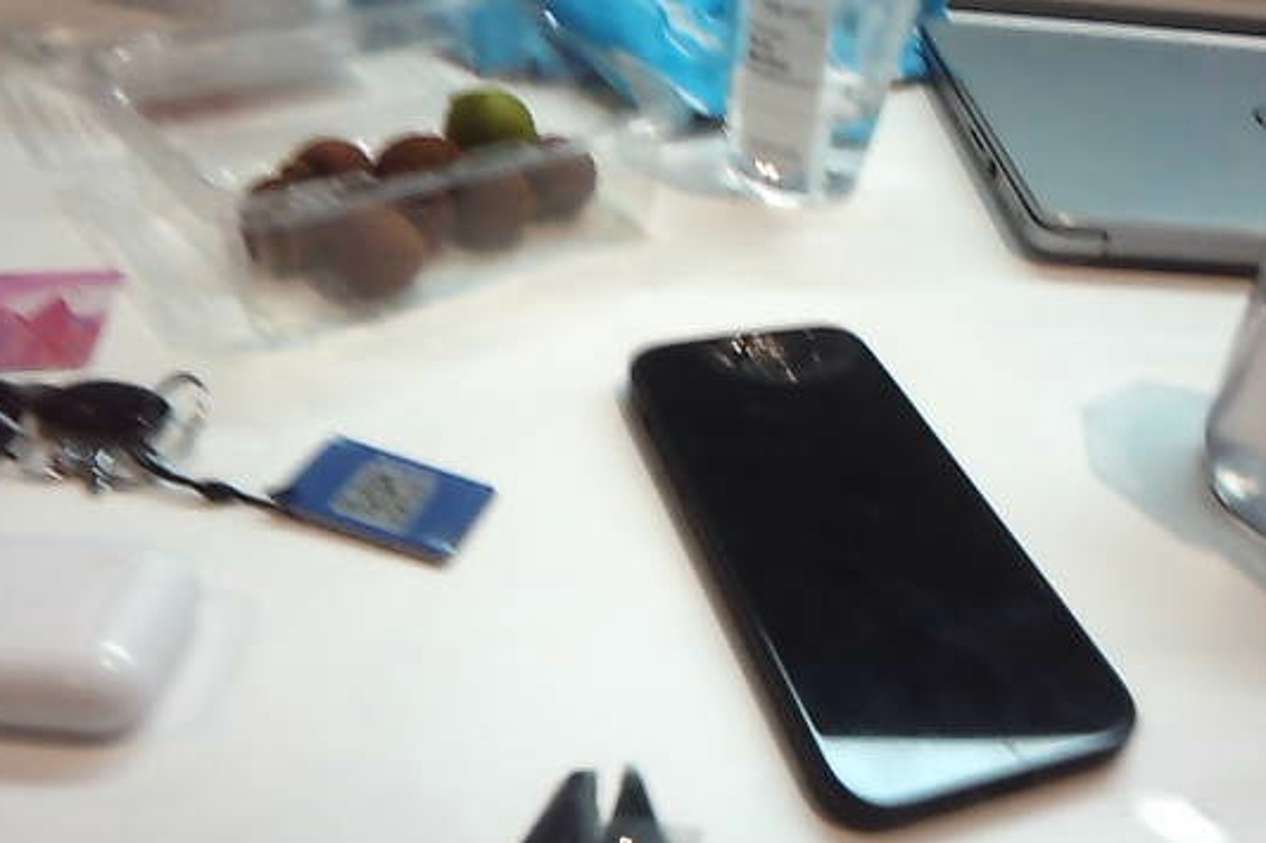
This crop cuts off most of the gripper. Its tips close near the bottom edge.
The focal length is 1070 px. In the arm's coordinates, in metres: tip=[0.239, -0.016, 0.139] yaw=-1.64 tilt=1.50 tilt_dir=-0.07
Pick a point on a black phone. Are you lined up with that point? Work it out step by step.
Black phone: pixel (868, 556)
Going straight down, the gripper lands: below the image
Error right in the image ≈ 0.058 m
Error up in the image ≈ 0.151 m
Image right, in the arm's axes = (cos(yaw), sin(yaw)) = (cos(-1.64), sin(-1.64)) = (-0.069, -0.998)
Image up, in the arm's axes = (-sin(yaw), cos(yaw)) = (0.998, -0.069)
Move = error right × image right + error up × image up = 0.058 × (-0.069, -0.998) + 0.151 × (0.998, -0.069) = (0.147, -0.068) m
New position = tip + move = (0.239, -0.016) + (0.147, -0.068) = (0.386, -0.084) m
Distance to move = √(0.147² + (-0.068)²) = 0.162 m
Lined up (within 0.02 m)? 0.162 ≥ 0.02, so no
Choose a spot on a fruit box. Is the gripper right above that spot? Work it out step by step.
Fruit box: pixel (381, 193)
Going straight down, the gripper lands: below the image
Error right in the image ≈ -0.084 m
Error up in the image ≈ 0.232 m
Image right, in the arm's axes = (cos(yaw), sin(yaw)) = (cos(-1.64), sin(-1.64)) = (-0.069, -0.998)
Image up, in the arm's axes = (-sin(yaw), cos(yaw)) = (0.998, -0.069)
Move = error right × image right + error up × image up = -0.084 × (-0.069, -0.998) + 0.232 × (0.998, -0.069) = (0.237, 0.068) m
New position = tip + move = (0.239, -0.016) + (0.237, 0.068) = (0.476, 0.052) m
Distance to move = √(0.237² + 0.068²) = 0.247 m
Lined up (within 0.02 m)? 0.247 ≥ 0.02, so no
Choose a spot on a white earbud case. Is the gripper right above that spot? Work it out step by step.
White earbud case: pixel (48, 630)
Going straight down, the gripper lands: below the image
Error right in the image ≈ -0.120 m
Error up in the image ≈ 0.098 m
Image right, in the arm's axes = (cos(yaw), sin(yaw)) = (cos(-1.64), sin(-1.64)) = (-0.069, -0.998)
Image up, in the arm's axes = (-sin(yaw), cos(yaw)) = (0.998, -0.069)
Move = error right × image right + error up × image up = -0.120 × (-0.069, -0.998) + 0.098 × (0.998, -0.069) = (0.106, 0.113) m
New position = tip + move = (0.239, -0.016) + (0.106, 0.113) = (0.345, 0.097) m
Distance to move = √(0.106² + 0.113²) = 0.155 m
Lined up (within 0.02 m)? 0.155 ≥ 0.02, so no
